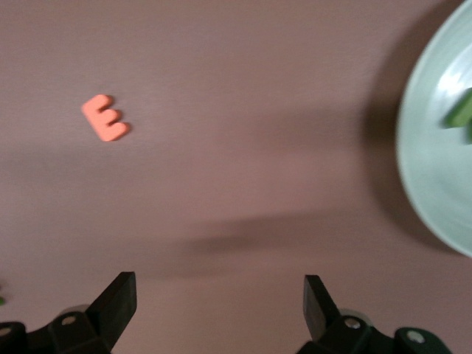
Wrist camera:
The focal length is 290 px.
What two moves in the plane normal to the approach direction would put the TCP in line with the green plate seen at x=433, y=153? (in centimetres) Use signs: + is left and up. -> (-15, 8)
What two moves in the plane normal to the approach direction would put the TCP in line with the orange letter? (in centimetres) Count left and up as positive. -> (9, 10)
Give the along-axis distance from the fingertip plane to the green plate. (in centimetres) -> 5
I want to know how far the orange letter is from the camera. (in centimetres) -> 21
